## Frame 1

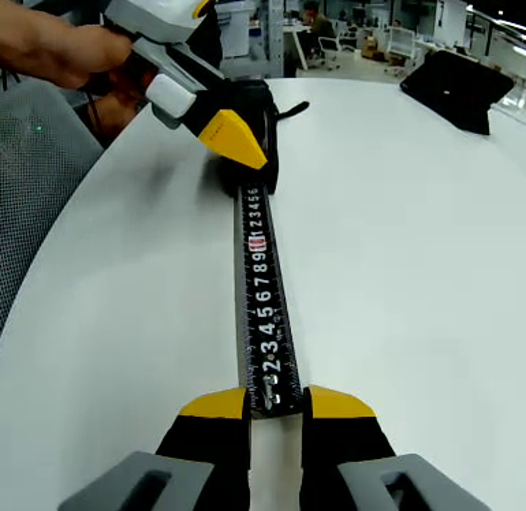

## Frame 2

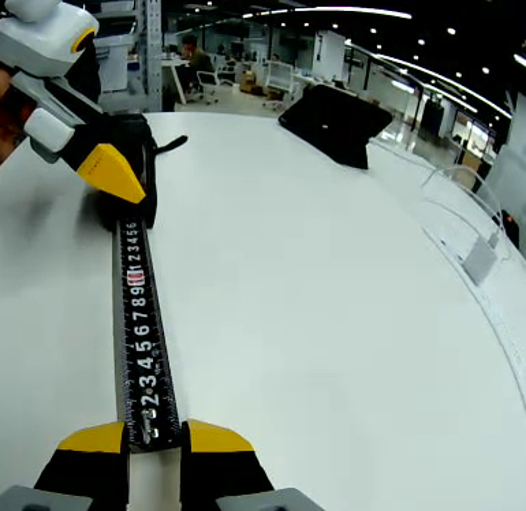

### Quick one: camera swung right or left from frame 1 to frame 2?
Right.

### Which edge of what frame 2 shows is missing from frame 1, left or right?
Right.

